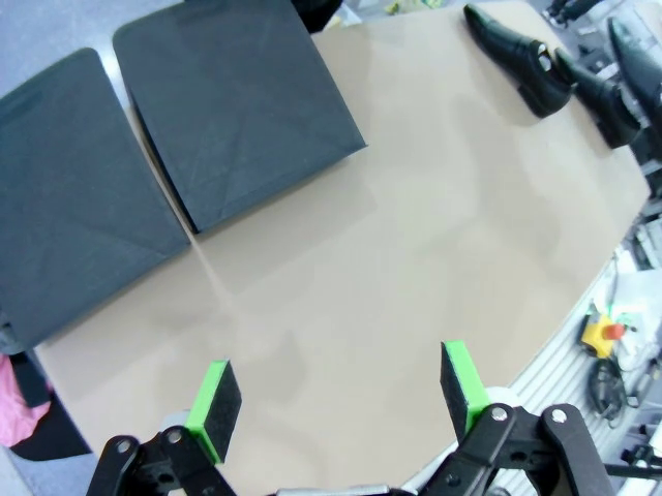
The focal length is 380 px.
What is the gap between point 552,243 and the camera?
0.558m

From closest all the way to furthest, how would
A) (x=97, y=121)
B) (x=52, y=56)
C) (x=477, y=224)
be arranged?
(x=97, y=121) < (x=477, y=224) < (x=52, y=56)

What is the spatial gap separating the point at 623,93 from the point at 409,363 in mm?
748

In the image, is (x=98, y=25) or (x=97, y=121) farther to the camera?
(x=98, y=25)

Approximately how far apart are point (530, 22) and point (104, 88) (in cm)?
90.4

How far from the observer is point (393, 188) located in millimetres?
493

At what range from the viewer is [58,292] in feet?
0.959

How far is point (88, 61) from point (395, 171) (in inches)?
16.01

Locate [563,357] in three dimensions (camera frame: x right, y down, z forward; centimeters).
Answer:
(49.8, 22.2, 68.6)

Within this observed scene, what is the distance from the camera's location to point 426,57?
22.26 inches

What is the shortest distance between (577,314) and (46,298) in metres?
0.944

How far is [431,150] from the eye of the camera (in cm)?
52.4

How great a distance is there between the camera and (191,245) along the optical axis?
410 mm

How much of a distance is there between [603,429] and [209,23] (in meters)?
1.100

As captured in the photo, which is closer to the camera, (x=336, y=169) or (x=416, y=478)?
(x=336, y=169)

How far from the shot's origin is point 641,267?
1.980 metres

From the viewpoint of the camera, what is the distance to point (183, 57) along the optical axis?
338 mm

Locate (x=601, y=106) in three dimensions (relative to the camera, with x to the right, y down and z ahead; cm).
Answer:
(59.8, -32.9, 63.7)

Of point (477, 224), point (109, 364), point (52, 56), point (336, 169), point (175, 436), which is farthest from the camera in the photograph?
point (52, 56)

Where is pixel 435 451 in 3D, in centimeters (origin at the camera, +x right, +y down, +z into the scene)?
(13.6, 25.9, 43.6)

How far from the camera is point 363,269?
0.459 meters

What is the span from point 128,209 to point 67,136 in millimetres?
103

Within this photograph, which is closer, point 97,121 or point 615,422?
point 97,121
